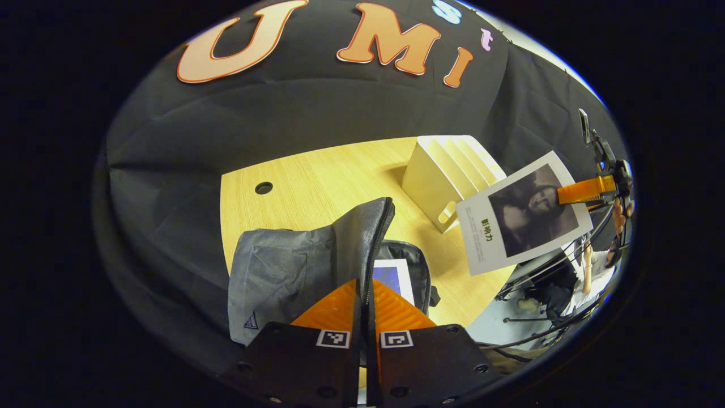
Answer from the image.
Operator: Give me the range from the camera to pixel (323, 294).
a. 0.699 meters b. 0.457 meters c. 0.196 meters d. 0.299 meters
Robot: d
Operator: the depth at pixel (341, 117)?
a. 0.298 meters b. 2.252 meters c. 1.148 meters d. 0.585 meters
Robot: d
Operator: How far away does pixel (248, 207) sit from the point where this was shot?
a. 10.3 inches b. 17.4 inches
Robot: b
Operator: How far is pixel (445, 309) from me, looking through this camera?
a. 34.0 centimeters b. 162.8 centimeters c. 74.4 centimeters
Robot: a
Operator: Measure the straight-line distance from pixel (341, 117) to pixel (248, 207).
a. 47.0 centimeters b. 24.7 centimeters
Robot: a
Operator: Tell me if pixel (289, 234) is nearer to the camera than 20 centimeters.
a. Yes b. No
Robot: b
